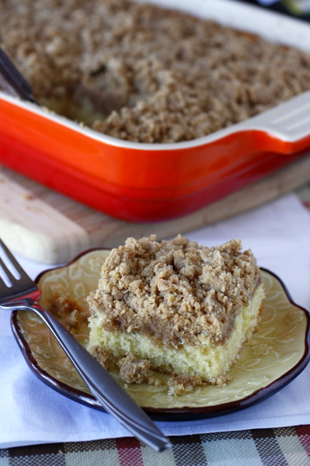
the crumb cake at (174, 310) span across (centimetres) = 7.7
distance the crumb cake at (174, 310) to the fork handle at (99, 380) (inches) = 2.1
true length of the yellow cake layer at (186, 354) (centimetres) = 8.0
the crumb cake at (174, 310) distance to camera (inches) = 16.9
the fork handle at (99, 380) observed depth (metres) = 0.400
